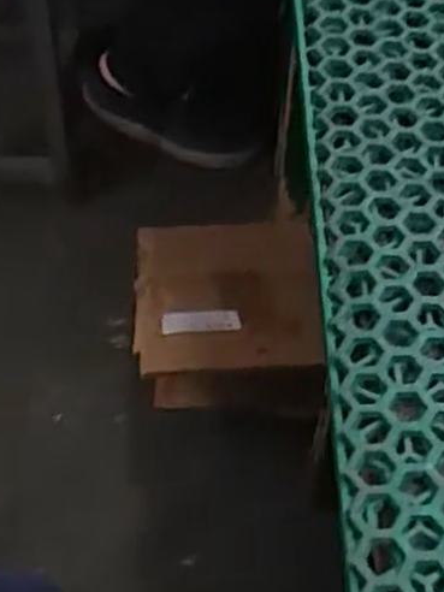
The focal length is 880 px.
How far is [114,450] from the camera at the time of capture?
1.006m

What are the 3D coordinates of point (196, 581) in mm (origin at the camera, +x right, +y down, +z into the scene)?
(-30, 336, 1015)

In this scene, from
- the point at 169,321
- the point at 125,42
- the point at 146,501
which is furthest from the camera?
the point at 125,42

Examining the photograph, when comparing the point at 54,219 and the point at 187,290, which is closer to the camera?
the point at 187,290

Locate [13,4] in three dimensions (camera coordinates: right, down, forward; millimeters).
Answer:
(-275, -387, 1230)

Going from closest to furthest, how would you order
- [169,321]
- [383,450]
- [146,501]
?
[383,450]
[169,321]
[146,501]

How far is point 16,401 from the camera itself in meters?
1.008

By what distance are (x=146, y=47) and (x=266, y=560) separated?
2.087ft

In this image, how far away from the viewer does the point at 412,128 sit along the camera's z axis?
290 millimetres

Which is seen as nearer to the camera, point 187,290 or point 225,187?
point 187,290

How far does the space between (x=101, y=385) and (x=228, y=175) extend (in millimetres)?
354

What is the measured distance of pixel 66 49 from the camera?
116.2 centimetres

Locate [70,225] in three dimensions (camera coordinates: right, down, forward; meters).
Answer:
(-0.200, -0.092, 1.199)

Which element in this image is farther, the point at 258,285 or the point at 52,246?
the point at 52,246

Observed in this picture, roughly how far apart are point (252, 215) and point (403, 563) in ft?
3.210

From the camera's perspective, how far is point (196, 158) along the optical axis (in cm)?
120.3

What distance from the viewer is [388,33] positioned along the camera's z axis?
318 mm

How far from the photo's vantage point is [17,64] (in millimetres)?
1321

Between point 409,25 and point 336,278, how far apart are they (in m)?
0.118

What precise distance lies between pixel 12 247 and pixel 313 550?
0.561 meters

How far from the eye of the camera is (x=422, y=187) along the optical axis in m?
0.275

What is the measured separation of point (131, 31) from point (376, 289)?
3.013 feet

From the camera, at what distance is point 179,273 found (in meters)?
1.022
